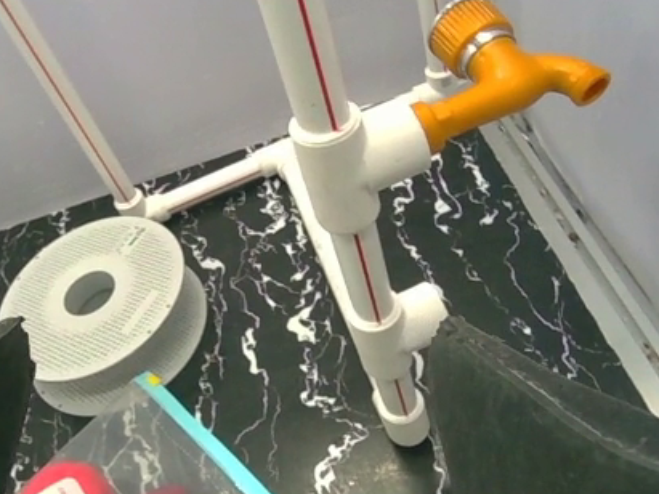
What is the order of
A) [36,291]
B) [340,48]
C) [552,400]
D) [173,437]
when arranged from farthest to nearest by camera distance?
1. [340,48]
2. [36,291]
3. [173,437]
4. [552,400]

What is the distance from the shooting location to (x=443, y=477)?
53.7 centimetres

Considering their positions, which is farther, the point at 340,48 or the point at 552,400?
the point at 340,48

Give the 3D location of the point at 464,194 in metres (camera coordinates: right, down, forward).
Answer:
(0.132, -0.052, 0.722)

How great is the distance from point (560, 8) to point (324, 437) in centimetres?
39.9

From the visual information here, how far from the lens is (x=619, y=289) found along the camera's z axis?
630mm

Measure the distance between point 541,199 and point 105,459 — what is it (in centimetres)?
46.4

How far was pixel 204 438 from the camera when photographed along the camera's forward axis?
1.758 feet

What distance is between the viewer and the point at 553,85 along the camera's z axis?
35.4 cm

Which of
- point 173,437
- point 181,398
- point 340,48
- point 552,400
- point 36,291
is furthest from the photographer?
point 340,48

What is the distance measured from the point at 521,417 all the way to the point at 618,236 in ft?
1.887

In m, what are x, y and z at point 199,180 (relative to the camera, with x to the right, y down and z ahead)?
(-0.151, -0.077, 0.791)

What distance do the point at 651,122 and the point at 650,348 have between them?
0.618 ft

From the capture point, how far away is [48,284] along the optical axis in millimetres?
675

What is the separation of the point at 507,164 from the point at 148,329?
397 mm

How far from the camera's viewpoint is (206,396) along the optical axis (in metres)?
0.627

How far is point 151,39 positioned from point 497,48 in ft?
1.614

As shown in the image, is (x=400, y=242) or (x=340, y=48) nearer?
(x=400, y=242)

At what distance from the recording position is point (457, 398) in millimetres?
133

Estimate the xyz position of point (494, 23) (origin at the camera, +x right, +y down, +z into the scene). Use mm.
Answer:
(82, -113, 363)

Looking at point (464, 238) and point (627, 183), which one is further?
point (464, 238)

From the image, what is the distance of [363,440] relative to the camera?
0.569m

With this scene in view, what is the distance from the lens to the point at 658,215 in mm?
548
